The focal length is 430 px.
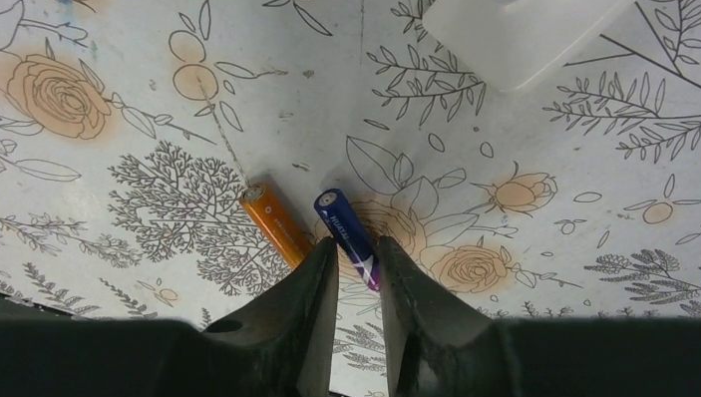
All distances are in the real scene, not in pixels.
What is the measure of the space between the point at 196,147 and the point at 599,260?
0.480 feet

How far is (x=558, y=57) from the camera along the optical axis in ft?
0.36

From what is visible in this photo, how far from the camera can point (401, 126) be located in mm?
126

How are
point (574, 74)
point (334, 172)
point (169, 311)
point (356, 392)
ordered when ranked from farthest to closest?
1. point (356, 392)
2. point (169, 311)
3. point (334, 172)
4. point (574, 74)

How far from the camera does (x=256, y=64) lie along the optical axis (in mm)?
116

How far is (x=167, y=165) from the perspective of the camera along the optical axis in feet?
0.46

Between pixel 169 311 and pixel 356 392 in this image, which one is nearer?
pixel 169 311

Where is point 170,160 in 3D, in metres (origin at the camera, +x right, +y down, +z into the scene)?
(-0.058, -0.012, 0.139)

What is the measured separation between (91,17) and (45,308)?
0.479ft

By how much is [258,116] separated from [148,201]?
2.20 inches

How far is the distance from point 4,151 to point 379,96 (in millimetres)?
123

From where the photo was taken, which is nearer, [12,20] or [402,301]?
[402,301]

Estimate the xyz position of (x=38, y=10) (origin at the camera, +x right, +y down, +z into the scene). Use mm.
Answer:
(-80, -48, 111)

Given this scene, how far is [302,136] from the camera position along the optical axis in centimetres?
13.0

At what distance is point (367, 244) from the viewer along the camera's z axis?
14.8cm

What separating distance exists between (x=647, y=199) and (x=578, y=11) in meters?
0.07

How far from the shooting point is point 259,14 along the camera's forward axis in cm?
10.8

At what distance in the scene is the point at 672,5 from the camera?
10.0 cm

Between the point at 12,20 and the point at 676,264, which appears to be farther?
the point at 676,264

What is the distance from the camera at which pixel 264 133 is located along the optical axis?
13.0 cm

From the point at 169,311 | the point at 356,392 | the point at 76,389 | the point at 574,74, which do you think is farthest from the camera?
the point at 356,392

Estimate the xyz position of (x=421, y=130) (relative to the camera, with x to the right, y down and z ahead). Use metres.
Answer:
(0.021, -0.020, 0.126)

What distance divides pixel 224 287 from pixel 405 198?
8.7 centimetres
